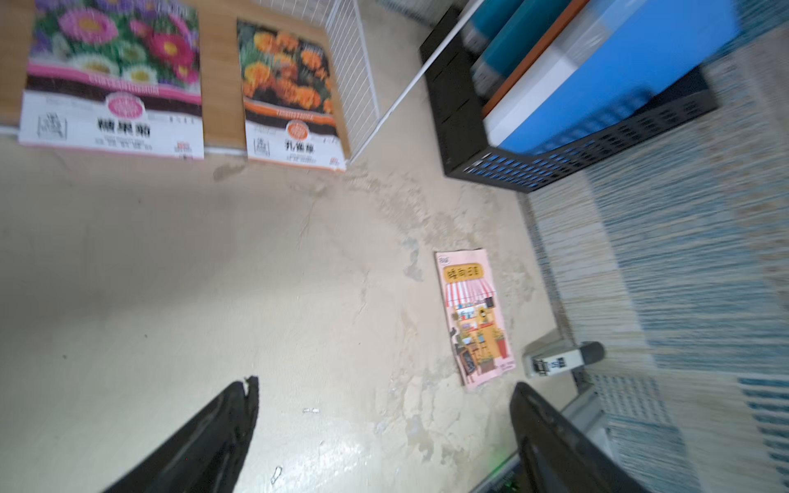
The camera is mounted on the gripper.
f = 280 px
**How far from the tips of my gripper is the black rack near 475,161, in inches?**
16.0 in.

